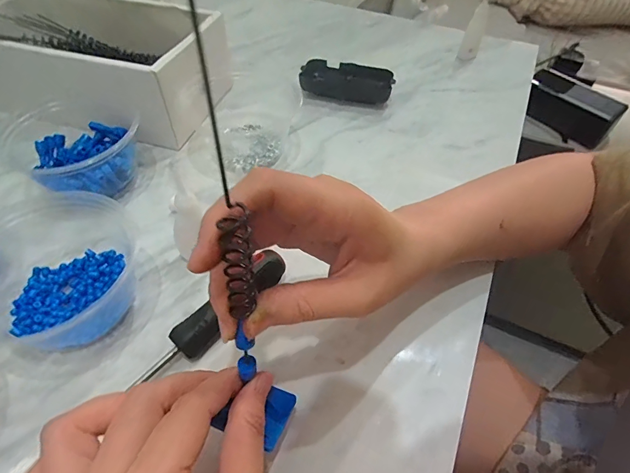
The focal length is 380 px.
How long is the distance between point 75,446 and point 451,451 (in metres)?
0.204

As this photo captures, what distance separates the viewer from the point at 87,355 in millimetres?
268

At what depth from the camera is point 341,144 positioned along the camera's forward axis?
16.35 inches

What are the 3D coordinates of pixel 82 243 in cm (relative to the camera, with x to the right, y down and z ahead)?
(-19.8, 0.6, 32.5)

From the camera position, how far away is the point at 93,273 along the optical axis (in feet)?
0.967

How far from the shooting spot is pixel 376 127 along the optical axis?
0.435 m

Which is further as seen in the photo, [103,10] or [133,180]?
[103,10]

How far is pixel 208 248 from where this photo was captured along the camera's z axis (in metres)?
0.146

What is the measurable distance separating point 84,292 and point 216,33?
11.93 inches

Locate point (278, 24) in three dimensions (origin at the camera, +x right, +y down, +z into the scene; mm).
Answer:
(-55, -317, 571)

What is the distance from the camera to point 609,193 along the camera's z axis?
0.297 metres

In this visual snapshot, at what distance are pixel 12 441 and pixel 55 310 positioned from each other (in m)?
0.082

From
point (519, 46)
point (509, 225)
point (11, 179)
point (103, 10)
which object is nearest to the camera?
point (509, 225)

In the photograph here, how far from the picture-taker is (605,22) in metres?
1.033

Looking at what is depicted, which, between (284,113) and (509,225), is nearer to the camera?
(509,225)

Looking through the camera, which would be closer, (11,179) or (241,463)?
(241,463)

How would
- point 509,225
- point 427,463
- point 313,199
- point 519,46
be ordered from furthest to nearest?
1. point 519,46
2. point 509,225
3. point 427,463
4. point 313,199

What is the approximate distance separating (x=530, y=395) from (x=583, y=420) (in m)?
0.049

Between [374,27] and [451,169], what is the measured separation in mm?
319

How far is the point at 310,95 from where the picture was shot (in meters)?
0.462

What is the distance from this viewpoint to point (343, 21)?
58.8cm

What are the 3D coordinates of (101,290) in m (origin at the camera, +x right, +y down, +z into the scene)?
(-0.162, 0.041, 0.289)

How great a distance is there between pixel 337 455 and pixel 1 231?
32.6 cm
